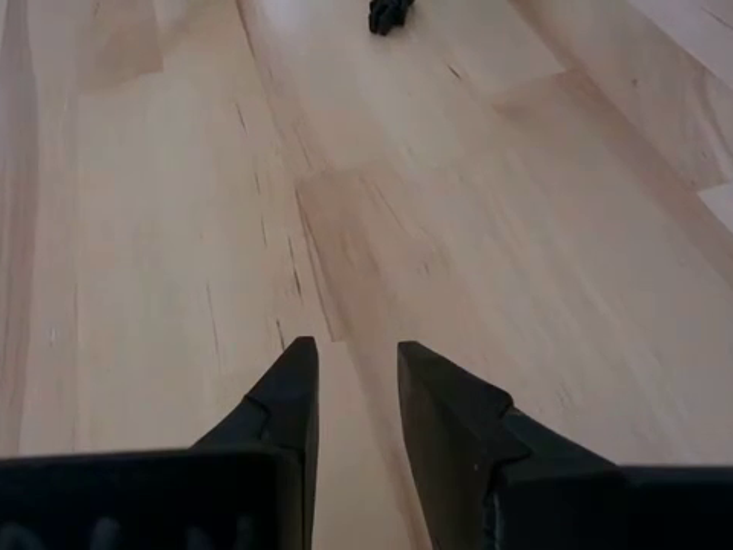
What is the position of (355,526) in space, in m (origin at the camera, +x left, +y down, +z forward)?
(0.003, 0.071, 0.138)

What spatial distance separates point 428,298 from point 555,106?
109mm

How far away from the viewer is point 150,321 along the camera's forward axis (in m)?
0.18

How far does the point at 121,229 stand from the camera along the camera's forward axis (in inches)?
7.85

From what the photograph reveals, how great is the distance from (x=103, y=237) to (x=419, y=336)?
0.443ft

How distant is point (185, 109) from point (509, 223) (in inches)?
6.33

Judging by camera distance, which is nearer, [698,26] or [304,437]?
[304,437]

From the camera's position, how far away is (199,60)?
25.5 centimetres

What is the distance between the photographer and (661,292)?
0.17m

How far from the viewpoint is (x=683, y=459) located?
0.467 ft

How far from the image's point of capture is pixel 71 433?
6.15 inches

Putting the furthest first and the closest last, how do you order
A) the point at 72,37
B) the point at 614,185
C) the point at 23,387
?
the point at 72,37 → the point at 614,185 → the point at 23,387

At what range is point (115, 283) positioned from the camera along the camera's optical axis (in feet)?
0.61

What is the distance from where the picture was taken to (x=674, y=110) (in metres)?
0.21

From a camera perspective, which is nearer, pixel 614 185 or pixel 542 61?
pixel 614 185

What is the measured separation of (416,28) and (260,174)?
4.62 inches

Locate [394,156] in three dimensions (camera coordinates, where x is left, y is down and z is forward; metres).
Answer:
(-0.011, -0.050, 0.209)
